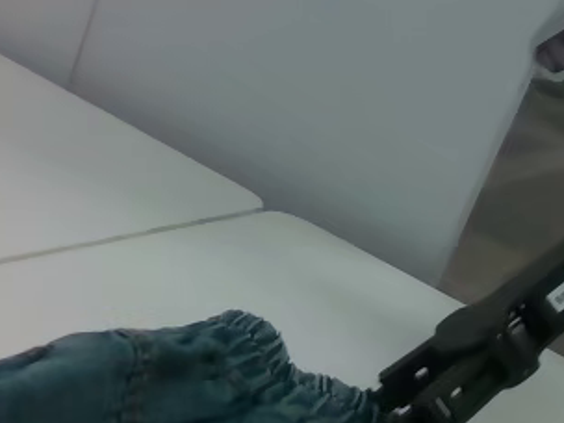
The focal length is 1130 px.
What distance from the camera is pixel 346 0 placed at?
2.902ft

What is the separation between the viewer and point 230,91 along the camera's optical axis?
3.071 ft

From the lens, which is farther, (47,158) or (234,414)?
(47,158)

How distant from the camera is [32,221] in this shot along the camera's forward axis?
68.6cm

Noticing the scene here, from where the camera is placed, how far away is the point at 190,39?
3.099 feet

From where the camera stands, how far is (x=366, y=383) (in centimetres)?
63.7

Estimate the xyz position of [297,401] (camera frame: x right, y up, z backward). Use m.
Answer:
(0.007, -0.084, -0.496)

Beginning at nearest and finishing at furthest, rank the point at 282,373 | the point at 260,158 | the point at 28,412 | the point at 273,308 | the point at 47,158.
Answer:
the point at 28,412 < the point at 282,373 < the point at 273,308 < the point at 47,158 < the point at 260,158

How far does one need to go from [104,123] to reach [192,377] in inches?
19.45

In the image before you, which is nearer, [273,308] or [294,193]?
[273,308]

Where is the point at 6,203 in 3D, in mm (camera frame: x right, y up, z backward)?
(-168, 5, -700)

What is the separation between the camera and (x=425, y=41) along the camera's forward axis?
864mm

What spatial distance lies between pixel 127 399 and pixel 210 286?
24.3 cm

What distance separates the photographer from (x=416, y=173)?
2.892ft

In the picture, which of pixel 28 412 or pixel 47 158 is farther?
pixel 47 158

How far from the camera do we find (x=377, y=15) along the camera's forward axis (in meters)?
0.876

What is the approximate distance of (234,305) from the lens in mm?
676

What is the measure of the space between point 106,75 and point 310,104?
0.191 meters

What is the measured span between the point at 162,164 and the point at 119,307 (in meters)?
0.289

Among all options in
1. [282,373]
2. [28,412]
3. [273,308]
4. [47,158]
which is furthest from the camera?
[47,158]

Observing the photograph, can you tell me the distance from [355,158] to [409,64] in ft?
0.285

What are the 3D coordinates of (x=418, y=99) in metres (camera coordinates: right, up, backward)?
(0.106, 0.087, -0.873)

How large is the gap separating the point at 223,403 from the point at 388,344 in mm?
247
